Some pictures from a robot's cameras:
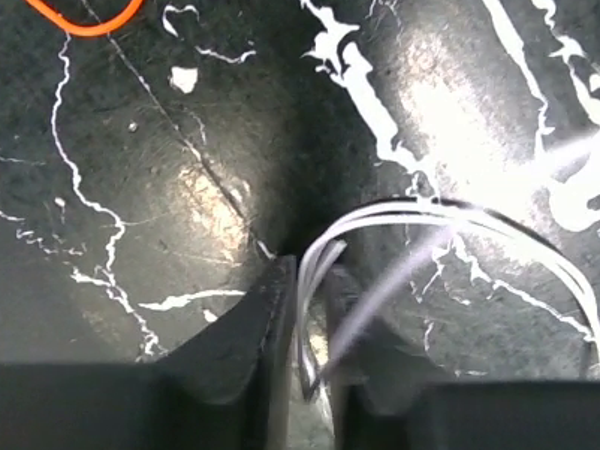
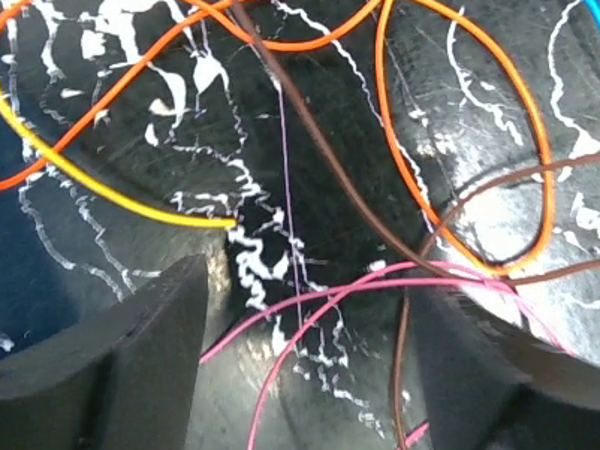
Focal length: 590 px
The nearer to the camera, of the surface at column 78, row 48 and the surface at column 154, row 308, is the surface at column 154, row 308.
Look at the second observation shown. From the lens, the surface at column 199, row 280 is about 14.1 centimeters away.
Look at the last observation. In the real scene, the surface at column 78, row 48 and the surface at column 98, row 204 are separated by 4.5 centimeters, point to point.
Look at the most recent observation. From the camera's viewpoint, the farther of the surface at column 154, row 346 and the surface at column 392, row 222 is the surface at column 392, row 222.
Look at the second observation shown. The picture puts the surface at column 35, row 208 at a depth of 17.6 centimeters.
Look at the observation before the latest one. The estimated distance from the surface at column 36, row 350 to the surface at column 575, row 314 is 14.7 centimeters.
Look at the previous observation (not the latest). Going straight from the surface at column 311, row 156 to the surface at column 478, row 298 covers 5.8 centimeters.
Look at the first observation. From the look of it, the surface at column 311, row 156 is 14.3 centimeters from the camera.
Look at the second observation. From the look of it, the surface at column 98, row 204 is 17.4 centimeters from the camera.
